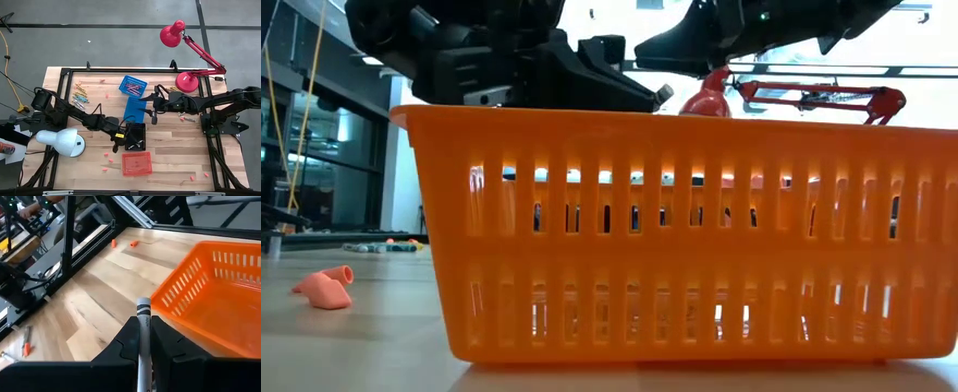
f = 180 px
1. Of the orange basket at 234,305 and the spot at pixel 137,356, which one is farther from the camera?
In terms of distance to the camera, between the spot at pixel 137,356 and the orange basket at 234,305 the larger belongs to the orange basket at 234,305.
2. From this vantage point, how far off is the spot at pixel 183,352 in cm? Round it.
The range from the camera to the spot at pixel 183,352 is 6 cm.
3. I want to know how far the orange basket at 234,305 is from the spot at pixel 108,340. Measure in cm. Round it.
Straight-line distance, the orange basket at 234,305 to the spot at pixel 108,340: 18 cm.
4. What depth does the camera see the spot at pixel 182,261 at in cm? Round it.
The distance between the lens and the spot at pixel 182,261 is 22 cm.
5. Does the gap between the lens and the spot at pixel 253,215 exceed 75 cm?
Yes.
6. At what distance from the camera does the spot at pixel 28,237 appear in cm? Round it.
The distance from the camera to the spot at pixel 28,237 is 139 cm.
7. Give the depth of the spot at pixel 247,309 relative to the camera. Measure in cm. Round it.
From the viewpoint of this photo, the spot at pixel 247,309 is 20 cm away.
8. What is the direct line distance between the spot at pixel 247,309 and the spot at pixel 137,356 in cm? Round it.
The spot at pixel 137,356 lies at a distance from the spot at pixel 247,309 of about 19 cm.
